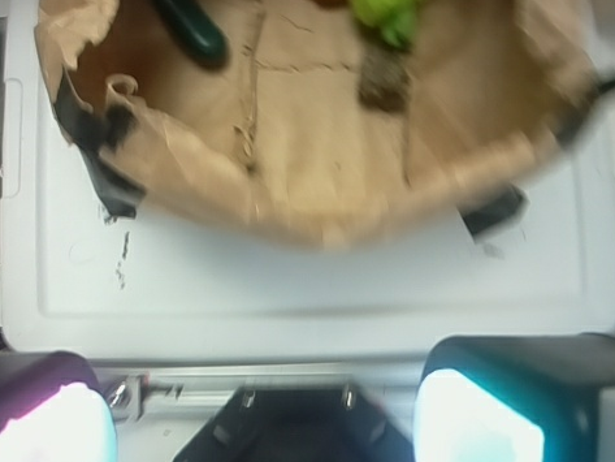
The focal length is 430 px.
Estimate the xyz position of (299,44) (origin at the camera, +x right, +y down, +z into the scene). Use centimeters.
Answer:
(-0.4, -12.2, 27.9)

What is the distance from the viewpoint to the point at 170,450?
0.274m

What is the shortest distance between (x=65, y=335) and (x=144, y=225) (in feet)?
0.300

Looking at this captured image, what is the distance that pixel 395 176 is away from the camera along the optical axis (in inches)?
11.11

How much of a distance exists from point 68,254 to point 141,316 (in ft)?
0.215

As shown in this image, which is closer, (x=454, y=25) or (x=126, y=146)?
(x=126, y=146)

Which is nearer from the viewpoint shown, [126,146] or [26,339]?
[126,146]

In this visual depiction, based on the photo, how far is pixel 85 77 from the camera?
0.156 meters

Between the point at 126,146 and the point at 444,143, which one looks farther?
the point at 444,143

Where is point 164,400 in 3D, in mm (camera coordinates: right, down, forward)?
(-93, 112, 271)

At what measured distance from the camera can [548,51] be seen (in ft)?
0.596

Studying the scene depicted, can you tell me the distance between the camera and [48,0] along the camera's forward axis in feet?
0.535

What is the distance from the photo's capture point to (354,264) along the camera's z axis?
0.282m

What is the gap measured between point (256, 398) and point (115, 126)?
0.191 m

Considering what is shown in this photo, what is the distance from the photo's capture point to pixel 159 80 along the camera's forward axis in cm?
26.5

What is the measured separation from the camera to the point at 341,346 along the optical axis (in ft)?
0.914

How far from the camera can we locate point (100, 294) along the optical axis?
269mm

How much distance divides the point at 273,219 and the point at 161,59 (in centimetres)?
18.1

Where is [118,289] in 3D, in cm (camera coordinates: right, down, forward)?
(-12.4, 3.9, 27.0)

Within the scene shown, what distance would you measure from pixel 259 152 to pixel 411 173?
97 mm

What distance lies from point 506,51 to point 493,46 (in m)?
0.011
